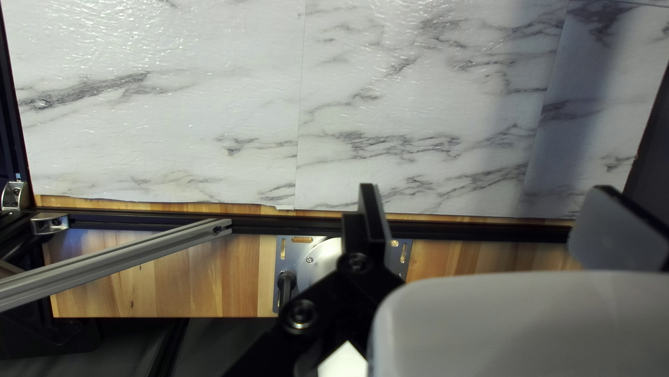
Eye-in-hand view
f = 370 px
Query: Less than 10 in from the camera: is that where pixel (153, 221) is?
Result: No.
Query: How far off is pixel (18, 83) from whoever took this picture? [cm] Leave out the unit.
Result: 40.2
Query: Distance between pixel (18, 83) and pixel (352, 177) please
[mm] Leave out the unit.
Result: 391
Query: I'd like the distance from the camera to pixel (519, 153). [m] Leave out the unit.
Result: 0.491
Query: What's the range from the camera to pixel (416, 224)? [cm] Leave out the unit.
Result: 50.7
